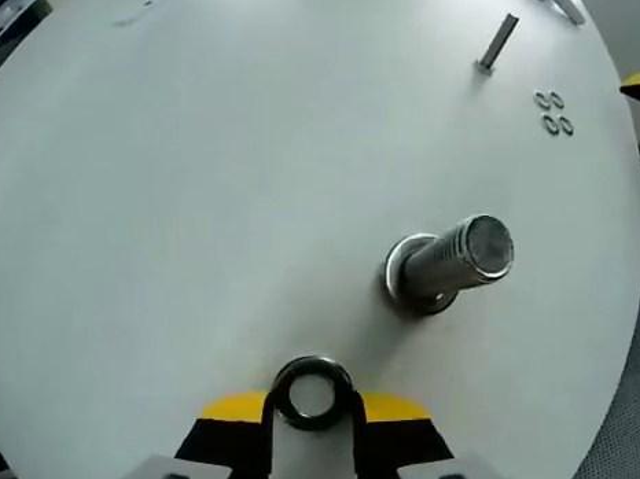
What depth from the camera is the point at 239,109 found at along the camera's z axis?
0.16 m

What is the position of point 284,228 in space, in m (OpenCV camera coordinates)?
(-0.017, -0.005, 0.141)

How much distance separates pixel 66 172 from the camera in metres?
0.15

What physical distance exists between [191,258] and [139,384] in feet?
0.25

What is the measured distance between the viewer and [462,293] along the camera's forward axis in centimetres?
13.3

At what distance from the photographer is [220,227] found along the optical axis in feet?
0.46

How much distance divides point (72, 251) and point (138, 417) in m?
0.11

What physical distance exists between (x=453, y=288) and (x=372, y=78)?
0.15 m

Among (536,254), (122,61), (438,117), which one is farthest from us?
(122,61)

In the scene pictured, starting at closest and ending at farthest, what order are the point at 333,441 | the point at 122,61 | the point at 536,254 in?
1. the point at 333,441
2. the point at 536,254
3. the point at 122,61

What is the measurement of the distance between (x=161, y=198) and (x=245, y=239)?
0.189 feet

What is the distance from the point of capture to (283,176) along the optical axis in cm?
14.8

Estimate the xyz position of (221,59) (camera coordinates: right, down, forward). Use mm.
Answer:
(-69, -133, 175)

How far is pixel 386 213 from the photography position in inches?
5.64

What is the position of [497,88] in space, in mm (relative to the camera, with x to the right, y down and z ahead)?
(138, -121, 174)

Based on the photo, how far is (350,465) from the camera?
110 millimetres

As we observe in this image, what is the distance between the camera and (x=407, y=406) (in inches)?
3.29

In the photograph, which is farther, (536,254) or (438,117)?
(438,117)

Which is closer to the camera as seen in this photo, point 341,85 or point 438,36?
point 341,85

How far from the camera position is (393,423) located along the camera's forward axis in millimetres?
73

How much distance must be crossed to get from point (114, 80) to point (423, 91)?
246 mm

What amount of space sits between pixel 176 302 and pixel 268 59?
16.7 centimetres

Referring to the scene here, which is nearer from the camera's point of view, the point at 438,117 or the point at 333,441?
the point at 333,441
